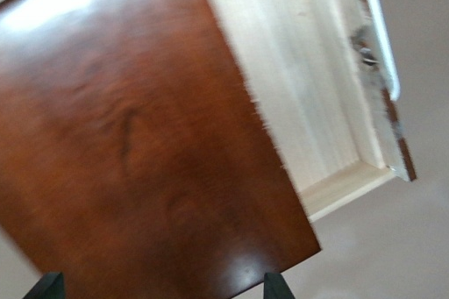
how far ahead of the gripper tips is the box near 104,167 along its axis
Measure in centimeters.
13.7
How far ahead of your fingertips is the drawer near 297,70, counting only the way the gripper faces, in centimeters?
23.8
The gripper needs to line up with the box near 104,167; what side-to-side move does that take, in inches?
2.4 to the left
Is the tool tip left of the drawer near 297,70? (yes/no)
yes
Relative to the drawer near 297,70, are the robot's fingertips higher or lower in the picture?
lower
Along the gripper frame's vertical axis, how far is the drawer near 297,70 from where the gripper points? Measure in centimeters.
13.6 up
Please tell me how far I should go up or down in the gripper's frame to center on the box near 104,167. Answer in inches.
1.5 up
